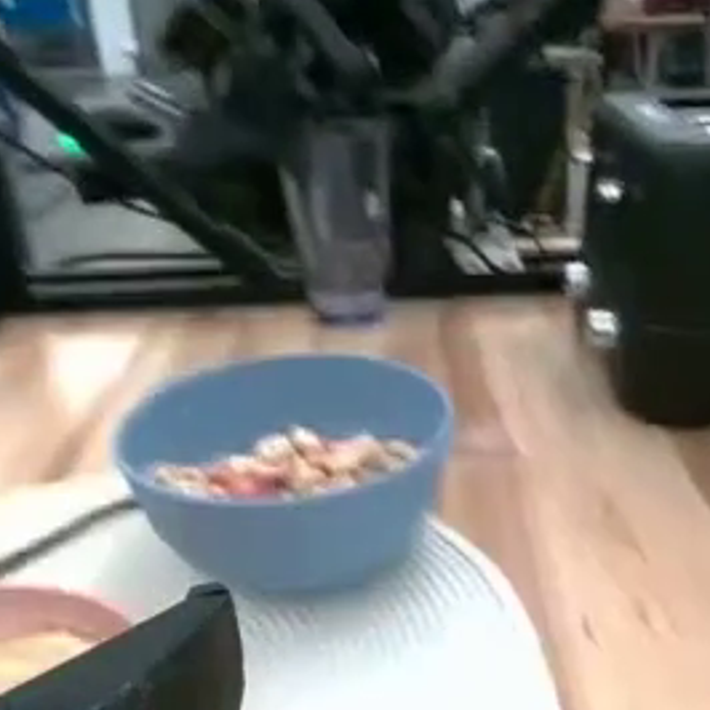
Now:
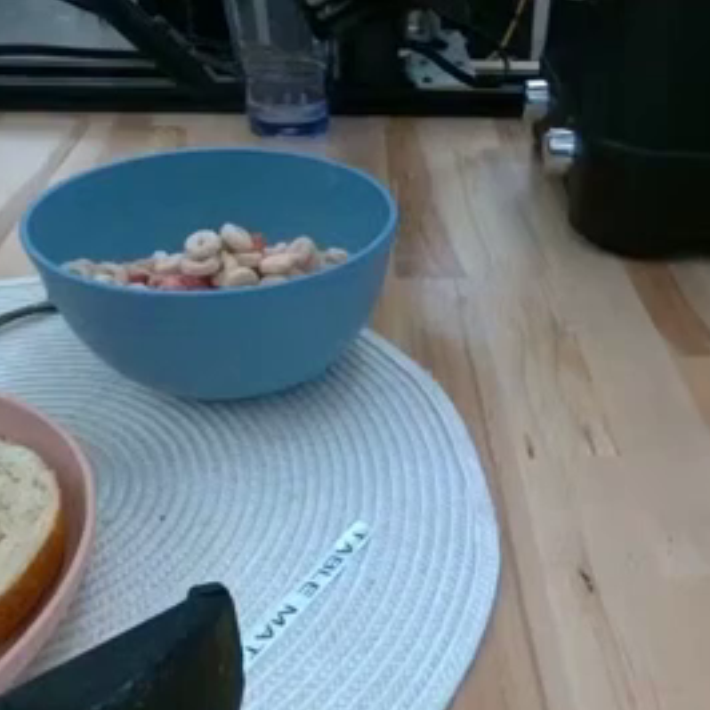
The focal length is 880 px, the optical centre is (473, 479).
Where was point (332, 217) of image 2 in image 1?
[391, 413]
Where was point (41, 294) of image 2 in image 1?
[126, 492]
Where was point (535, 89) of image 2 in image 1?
[574, 272]
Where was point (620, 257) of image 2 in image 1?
[664, 428]
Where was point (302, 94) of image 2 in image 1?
[361, 287]
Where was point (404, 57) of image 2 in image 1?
[450, 246]
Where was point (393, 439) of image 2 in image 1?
[456, 625]
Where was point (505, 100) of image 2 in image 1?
[546, 279]
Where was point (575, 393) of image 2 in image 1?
[629, 570]
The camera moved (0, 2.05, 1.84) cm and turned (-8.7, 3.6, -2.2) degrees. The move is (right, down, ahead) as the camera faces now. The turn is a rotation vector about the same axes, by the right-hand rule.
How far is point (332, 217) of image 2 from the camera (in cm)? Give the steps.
In image 1: (391, 413)
Lens distortion: small
Without the rotation = (391, 413) rotated by (8.7, -3.6, 2.2) degrees = (337, 271)
Shift in y = 271 - 217 = 54 px
Pixels from centre = 271 - 479 = -208 px
Depth = (focal length * move down - pixels from centre * move ahead) / shift = (880 * 2.05 - (-208) * 1.84) / 54 = (1804 - (-382.72)) / 54 = 2186.72 / 54 = 40.5 cm
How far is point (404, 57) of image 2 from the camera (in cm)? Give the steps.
In image 1: (450, 246)
Lens distortion: small
Without the rotation = (450, 246) rotated by (8.7, -3.6, 2.2) degrees = (404, 93)
Shift in y = 93 - 57 = 36 px
Pixels from centre = 93 - 479 = -386 px
Depth = (focal length * move down - pixels from centre * move ahead) / shift = (880 * 2.05 - (-386) * 1.84) / 36 = (1804 - (-710.24)) / 36 = 2514.24 / 36 = 69.8 cm
